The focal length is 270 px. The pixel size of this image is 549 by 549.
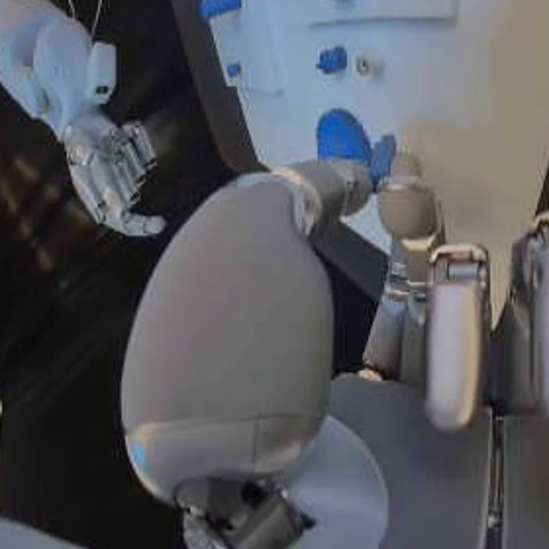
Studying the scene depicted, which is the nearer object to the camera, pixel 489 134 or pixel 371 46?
pixel 489 134

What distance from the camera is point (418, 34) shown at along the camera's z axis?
0.094 metres

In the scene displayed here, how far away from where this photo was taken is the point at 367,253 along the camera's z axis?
282mm

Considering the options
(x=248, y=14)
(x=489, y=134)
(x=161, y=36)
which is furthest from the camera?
(x=161, y=36)

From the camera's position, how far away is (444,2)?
2.78 inches

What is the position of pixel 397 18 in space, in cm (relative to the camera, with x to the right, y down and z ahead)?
(5.8, -10.6, 9.9)

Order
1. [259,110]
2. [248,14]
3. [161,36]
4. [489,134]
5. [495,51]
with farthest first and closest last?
1. [161,36]
2. [259,110]
3. [248,14]
4. [489,134]
5. [495,51]

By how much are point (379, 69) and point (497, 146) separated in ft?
0.263

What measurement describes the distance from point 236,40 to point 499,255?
305mm

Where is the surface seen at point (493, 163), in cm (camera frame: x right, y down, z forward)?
(10.8, -4.3, 9.6)

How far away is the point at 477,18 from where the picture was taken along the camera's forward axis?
65 millimetres

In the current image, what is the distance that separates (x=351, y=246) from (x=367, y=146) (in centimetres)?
14.1

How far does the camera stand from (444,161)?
12.6 centimetres

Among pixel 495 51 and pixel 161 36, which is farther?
pixel 161 36

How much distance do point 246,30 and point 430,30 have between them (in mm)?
204

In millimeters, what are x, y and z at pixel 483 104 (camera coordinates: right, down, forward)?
(94, -62, 85)

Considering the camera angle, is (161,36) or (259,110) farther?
(161,36)

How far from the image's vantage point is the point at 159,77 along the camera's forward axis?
534 millimetres

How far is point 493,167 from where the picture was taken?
0.097 metres

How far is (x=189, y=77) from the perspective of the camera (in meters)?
0.556

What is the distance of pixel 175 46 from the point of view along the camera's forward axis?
19.96 inches

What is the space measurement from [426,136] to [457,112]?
0.089 ft
